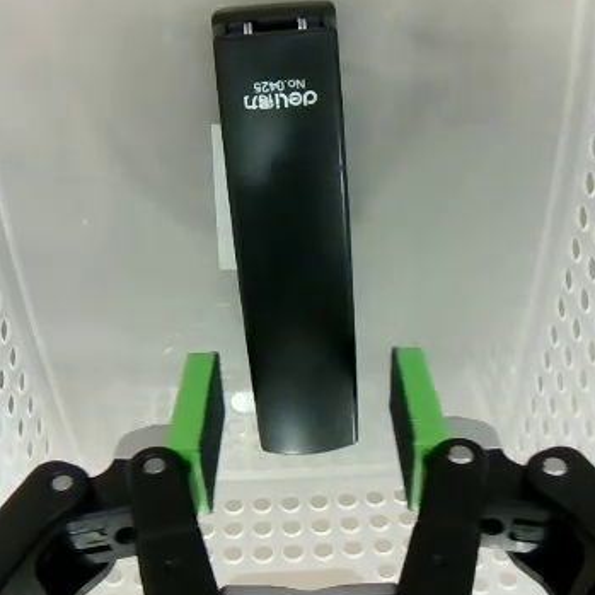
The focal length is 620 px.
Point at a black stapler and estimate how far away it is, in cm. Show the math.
Pixel: (285, 219)
Edge pixels: (232, 233), (348, 224)
Size in pixels = sqrt((348 - 232)^2 + (233 - 224)^2) = 116 px
Real size ≈ 2.7 cm
Distance from the camera = focal length * real size / size in pixels = 620 * 2.7 / 116 = 14.4 cm
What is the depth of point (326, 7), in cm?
14.5
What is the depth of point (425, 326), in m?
0.214
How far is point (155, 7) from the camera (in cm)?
16.0
